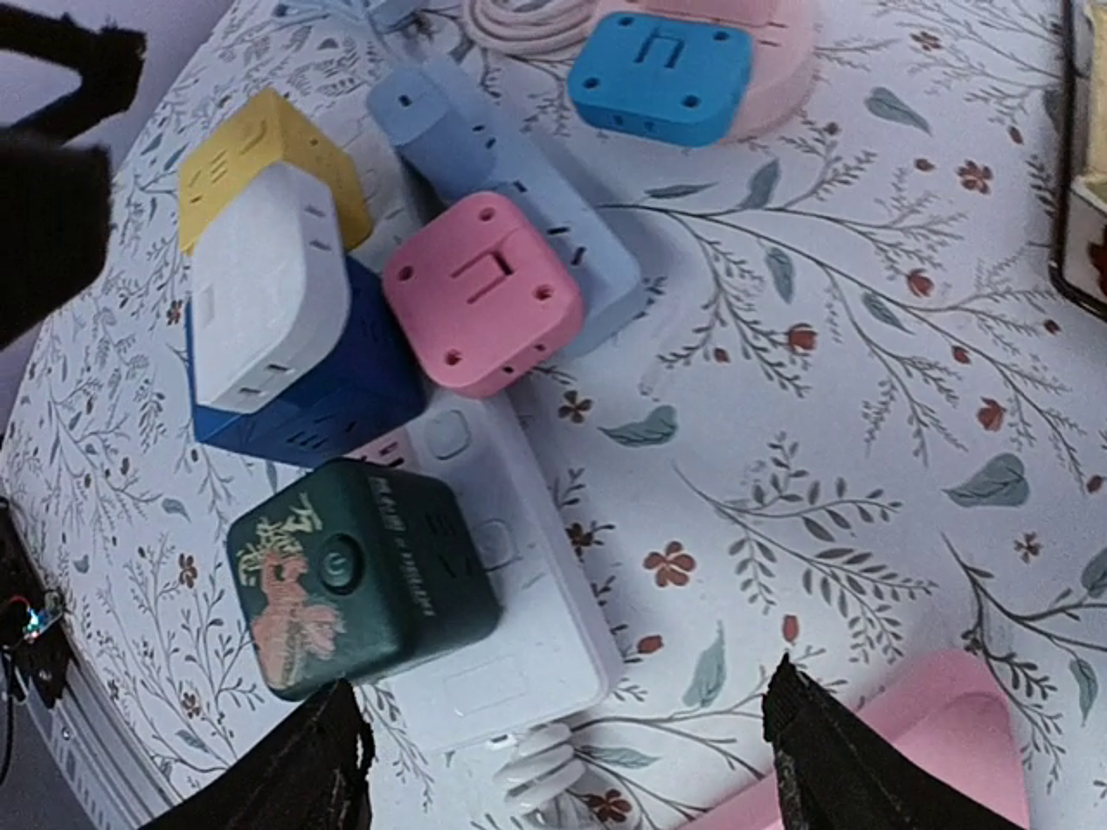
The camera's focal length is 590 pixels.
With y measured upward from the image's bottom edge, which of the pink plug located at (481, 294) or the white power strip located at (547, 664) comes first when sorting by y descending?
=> The pink plug.
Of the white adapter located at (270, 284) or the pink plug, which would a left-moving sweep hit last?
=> The white adapter.
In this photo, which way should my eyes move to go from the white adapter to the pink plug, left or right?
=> Right.
